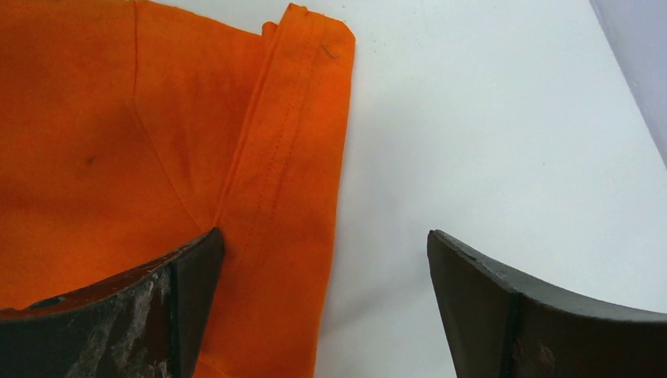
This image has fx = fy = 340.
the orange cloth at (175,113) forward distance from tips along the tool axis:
4.2 cm
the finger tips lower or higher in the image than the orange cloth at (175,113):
lower
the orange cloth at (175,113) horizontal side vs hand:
left
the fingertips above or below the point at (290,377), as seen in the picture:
above
